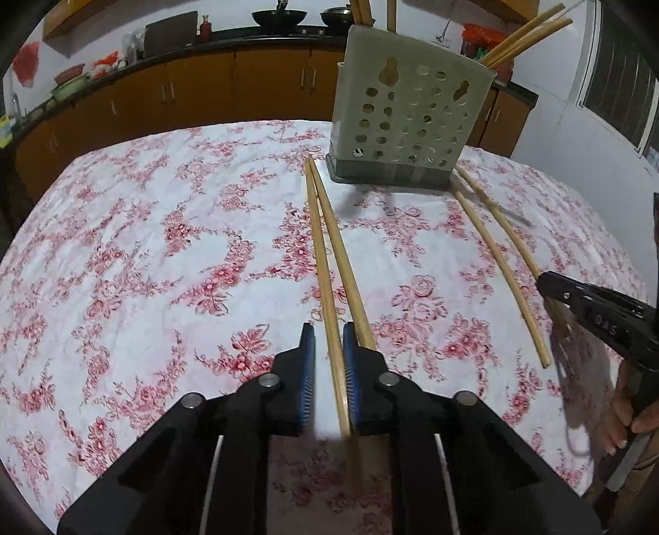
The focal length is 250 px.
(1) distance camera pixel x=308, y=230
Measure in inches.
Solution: ~7.1 inches
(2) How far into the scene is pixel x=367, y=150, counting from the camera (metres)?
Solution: ~0.206 metres
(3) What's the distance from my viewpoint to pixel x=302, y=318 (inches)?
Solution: ~5.4 inches
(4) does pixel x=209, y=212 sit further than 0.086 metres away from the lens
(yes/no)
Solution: yes
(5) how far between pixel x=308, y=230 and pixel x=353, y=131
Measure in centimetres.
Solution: ~9.4 centimetres
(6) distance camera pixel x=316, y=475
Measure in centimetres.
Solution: ~8.6 centimetres
